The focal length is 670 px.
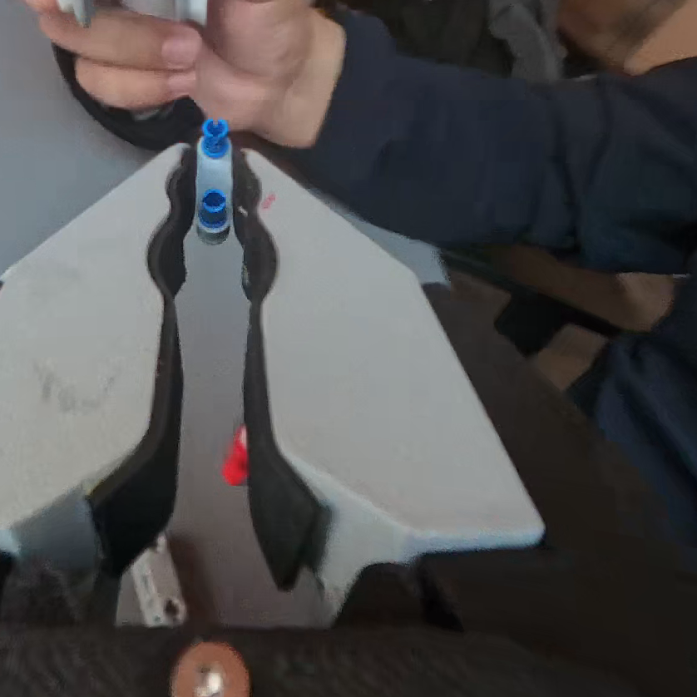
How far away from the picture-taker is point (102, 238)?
0.096 meters

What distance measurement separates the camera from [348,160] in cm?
32.7

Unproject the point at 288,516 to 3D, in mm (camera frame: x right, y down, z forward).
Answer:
(-7, 17, 77)

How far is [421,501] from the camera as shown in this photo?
0.074m

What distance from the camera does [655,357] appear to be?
0.366 meters

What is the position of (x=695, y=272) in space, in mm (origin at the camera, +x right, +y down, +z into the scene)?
(158, -43, 352)

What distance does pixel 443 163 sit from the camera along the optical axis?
339 mm

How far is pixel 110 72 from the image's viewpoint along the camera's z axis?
0.722 ft

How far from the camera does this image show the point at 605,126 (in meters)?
0.354

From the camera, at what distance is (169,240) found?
10.0 cm

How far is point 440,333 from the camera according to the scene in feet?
0.302

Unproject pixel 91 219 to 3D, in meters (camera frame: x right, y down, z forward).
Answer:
(-0.041, -0.021, 0.099)
